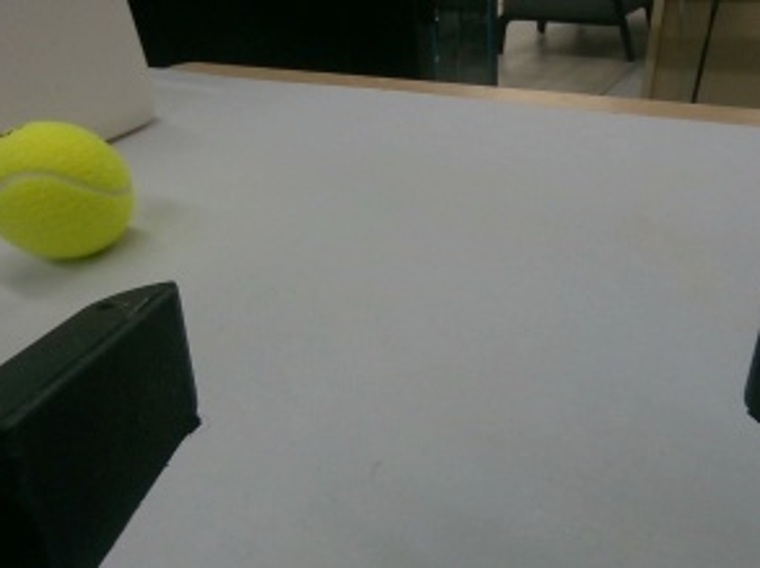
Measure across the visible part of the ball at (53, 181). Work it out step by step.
Real span ≈ 6.5 cm
Endpoints: (53, 120), (53, 258)
Span in the image = 258 − 120 = 138 px
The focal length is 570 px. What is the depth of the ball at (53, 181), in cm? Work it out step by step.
Depth = focal length × real span ÷ span in the image = 570 × 6.5 ÷ 138 = 26.8 cm
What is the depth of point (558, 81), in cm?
226.2
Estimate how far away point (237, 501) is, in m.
0.163
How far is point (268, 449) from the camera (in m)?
0.178
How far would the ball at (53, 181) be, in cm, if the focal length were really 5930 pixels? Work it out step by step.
Depth = focal length × real span ÷ span in the image = 5930 × 6.5 ÷ 138 = 279.3 cm
